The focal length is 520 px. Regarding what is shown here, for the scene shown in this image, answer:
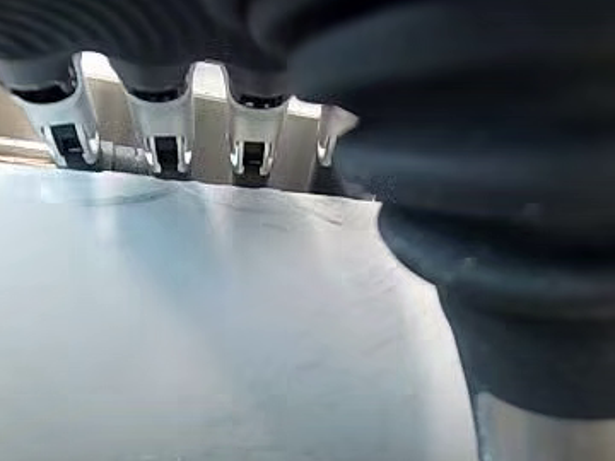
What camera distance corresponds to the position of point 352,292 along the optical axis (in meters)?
0.10

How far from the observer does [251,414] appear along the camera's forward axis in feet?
0.30

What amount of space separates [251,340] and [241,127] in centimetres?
8.9

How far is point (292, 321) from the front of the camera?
0.09 metres

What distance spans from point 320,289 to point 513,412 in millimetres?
41

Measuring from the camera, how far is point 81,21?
77 millimetres

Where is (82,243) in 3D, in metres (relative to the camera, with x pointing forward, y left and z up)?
(0.094, 0.041, -0.002)

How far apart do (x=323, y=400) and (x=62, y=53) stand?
0.248 feet

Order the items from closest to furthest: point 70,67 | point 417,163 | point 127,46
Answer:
point 417,163 < point 127,46 < point 70,67

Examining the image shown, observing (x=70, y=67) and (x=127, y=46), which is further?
(x=70, y=67)

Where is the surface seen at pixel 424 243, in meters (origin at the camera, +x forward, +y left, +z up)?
(0.061, -0.014, -0.002)

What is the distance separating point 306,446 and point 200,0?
0.07 metres

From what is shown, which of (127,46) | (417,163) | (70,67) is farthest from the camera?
(70,67)

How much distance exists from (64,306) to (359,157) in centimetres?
6.0

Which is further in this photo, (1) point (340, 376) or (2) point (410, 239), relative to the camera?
(1) point (340, 376)

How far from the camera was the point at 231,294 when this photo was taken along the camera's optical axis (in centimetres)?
9.3

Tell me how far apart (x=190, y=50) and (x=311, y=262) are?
0.04 m

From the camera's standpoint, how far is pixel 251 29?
6.8cm

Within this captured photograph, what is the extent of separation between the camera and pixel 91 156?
15.1cm

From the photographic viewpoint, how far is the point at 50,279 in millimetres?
91

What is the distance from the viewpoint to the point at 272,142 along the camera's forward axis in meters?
0.17

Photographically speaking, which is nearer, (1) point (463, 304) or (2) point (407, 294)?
(1) point (463, 304)

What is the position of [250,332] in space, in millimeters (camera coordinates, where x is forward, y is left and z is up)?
(91, 10, -18)
